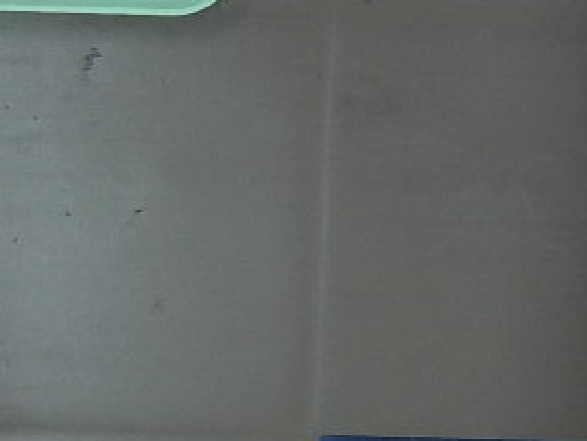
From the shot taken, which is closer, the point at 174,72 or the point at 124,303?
the point at 174,72

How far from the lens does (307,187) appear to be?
17.48 inches

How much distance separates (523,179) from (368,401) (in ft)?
0.479

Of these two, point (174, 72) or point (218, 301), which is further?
point (218, 301)

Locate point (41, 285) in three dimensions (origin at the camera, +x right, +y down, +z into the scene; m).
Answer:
(-0.133, 0.034, 0.456)

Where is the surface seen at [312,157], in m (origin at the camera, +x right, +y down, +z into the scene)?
(0.010, -0.032, 0.440)

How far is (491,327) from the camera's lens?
0.464 metres

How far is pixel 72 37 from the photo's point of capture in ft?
1.390

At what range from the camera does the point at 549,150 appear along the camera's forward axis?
0.440 m

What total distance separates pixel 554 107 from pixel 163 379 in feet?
0.824

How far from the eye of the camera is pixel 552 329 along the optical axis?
0.464m

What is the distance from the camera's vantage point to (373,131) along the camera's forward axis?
437 millimetres

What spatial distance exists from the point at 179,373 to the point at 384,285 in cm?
12.0

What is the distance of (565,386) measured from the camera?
47.3 cm

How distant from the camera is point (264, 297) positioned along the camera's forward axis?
45.9cm

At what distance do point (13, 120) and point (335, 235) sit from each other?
0.573 ft

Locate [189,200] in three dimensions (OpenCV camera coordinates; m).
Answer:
(-0.054, -0.011, 0.445)

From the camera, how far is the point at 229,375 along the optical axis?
1.542 feet

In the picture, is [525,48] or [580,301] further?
[580,301]

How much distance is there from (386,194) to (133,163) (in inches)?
5.18

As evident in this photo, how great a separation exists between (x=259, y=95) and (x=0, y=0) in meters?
0.136
